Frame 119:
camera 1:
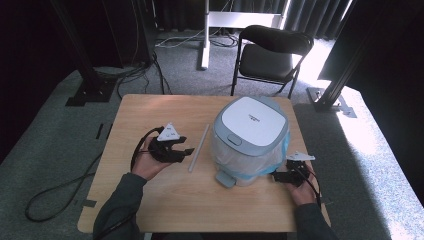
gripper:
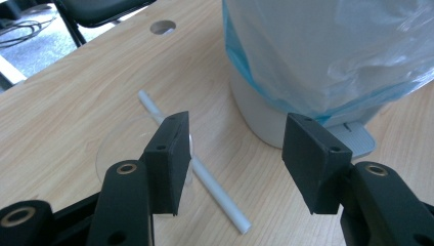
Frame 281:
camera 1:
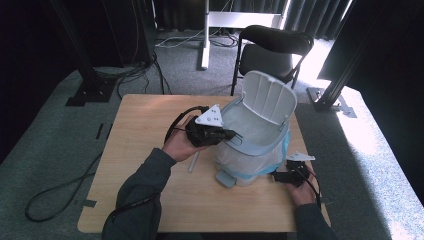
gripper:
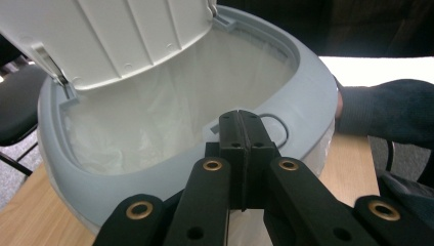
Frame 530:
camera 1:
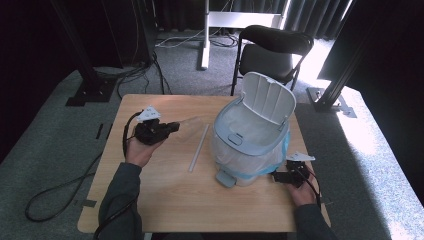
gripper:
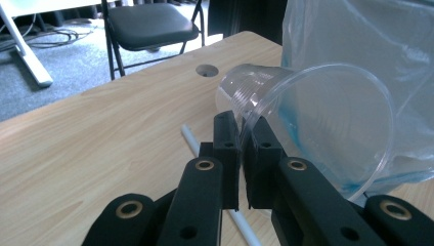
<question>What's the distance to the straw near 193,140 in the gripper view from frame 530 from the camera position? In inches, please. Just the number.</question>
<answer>13.3</answer>
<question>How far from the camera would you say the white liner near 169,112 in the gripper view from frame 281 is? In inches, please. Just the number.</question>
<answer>11.6</answer>
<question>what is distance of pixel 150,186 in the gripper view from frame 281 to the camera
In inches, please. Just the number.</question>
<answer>4.1</answer>
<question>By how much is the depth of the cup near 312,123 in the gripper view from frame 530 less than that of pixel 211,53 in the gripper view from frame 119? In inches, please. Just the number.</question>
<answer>6.3</answer>
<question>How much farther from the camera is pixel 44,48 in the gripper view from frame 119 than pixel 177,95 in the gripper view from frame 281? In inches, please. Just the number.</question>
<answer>42.4</answer>
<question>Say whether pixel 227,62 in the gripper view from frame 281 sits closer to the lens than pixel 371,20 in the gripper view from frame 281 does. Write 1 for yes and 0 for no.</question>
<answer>1</answer>
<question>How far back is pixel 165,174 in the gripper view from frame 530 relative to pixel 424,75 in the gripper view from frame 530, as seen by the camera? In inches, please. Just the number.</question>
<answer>6.7</answer>
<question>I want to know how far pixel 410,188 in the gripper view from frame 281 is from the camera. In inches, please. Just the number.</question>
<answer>15.7</answer>
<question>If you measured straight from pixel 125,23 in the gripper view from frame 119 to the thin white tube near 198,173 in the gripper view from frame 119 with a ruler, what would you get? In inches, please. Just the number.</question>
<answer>14.0</answer>
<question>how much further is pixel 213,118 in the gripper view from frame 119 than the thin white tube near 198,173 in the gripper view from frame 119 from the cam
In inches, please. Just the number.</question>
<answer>2.0</answer>
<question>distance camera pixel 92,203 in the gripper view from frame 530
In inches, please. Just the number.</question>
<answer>10.3</answer>
